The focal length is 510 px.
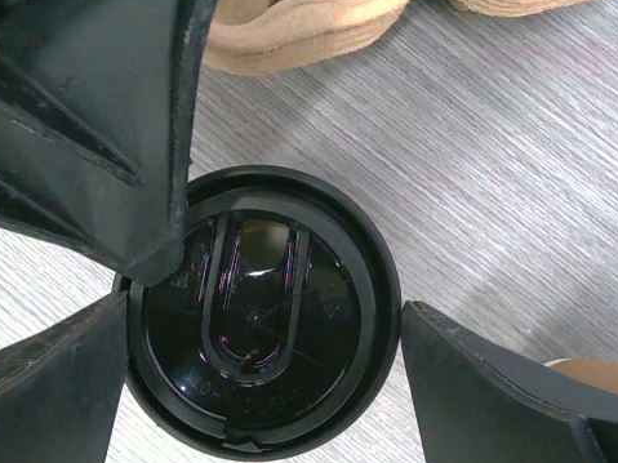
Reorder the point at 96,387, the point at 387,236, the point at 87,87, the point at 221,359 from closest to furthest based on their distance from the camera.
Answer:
1. the point at 87,87
2. the point at 96,387
3. the point at 221,359
4. the point at 387,236

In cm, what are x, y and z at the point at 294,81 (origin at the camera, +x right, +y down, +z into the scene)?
(-0.7, -7.2, 24.8)

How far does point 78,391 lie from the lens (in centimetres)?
10.4

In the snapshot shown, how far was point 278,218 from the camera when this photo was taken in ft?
0.49

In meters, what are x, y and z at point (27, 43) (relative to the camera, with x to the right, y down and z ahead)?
(-0.049, -0.033, 0.085)

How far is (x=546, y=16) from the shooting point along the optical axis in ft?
0.83

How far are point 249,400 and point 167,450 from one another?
12.3 cm

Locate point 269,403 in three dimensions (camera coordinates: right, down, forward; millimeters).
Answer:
(-12, 49, 143)

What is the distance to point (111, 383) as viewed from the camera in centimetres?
12.7

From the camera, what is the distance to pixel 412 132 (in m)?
0.25

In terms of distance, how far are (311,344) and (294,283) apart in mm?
18

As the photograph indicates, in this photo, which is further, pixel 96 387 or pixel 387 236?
pixel 387 236

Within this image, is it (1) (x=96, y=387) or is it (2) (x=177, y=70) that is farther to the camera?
(1) (x=96, y=387)

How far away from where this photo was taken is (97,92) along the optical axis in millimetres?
95

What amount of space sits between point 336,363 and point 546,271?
0.15 meters

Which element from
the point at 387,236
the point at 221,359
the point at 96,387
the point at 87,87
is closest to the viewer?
the point at 87,87

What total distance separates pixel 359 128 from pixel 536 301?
11.8 centimetres

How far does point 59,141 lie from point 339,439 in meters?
0.20

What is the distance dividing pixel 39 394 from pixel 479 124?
224 mm

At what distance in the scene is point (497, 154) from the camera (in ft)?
0.82

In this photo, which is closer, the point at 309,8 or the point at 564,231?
the point at 309,8

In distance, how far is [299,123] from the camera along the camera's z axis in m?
0.25

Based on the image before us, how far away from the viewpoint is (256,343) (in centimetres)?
14.4
